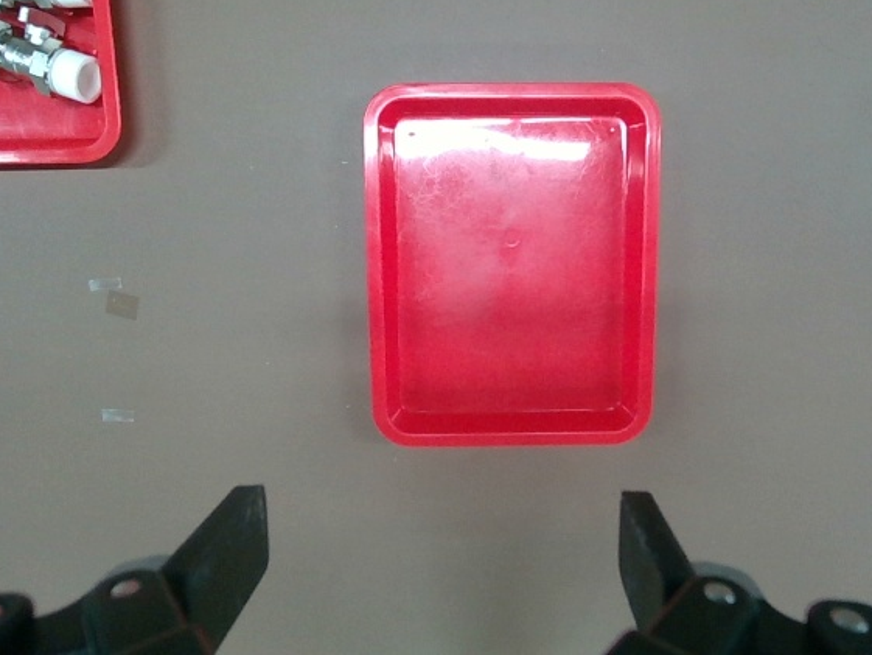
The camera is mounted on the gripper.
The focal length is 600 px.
the red tray seen at (510, 192) width, estimated (m): 0.261
distance camera to the red tray seen at (510, 192) (m): 0.565
